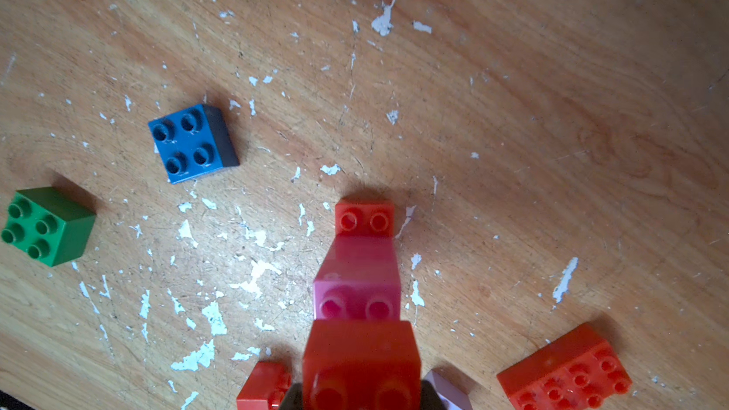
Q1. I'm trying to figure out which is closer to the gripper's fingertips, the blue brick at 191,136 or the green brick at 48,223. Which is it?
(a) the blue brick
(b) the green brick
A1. a

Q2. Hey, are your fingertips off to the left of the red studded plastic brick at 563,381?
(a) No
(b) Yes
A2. b

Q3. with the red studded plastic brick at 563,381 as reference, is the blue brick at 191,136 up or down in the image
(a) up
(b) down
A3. a

